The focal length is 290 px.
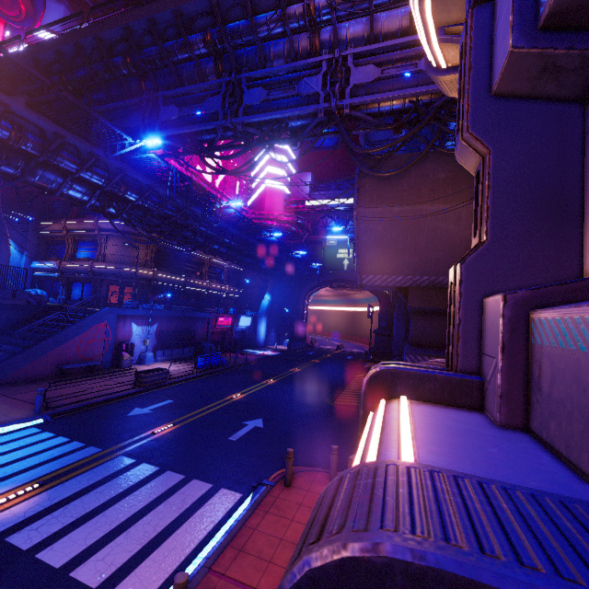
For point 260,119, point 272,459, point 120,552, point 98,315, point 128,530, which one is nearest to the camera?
point 120,552

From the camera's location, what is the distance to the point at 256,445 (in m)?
12.0

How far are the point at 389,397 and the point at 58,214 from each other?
4431cm

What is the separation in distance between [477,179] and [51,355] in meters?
24.0

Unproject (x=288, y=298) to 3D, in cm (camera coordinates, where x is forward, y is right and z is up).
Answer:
(5022, -102, -71)

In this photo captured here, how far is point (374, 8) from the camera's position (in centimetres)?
1080

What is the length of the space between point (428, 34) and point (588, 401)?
439cm

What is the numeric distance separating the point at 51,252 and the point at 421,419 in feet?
144

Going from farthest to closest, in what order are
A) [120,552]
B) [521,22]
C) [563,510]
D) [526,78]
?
[120,552] > [526,78] > [521,22] > [563,510]

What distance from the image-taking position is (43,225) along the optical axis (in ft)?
109

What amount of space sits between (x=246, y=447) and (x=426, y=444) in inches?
474

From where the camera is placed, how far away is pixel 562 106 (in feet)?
6.61

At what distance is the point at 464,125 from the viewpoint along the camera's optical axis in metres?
2.25

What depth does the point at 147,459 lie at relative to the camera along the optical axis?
10.3 meters

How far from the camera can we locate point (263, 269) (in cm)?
3591

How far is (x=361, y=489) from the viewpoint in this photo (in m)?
0.81

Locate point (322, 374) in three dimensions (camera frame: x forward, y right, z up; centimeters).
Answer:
(2825, 269, -764)

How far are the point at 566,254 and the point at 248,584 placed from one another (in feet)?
24.4

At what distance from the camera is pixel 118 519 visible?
7.34 meters

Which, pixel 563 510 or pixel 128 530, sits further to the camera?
pixel 128 530

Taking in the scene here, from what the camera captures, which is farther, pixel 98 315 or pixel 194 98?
pixel 98 315

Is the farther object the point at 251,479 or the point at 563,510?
the point at 251,479

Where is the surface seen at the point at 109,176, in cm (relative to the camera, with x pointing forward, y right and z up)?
(1525, -960, 612)
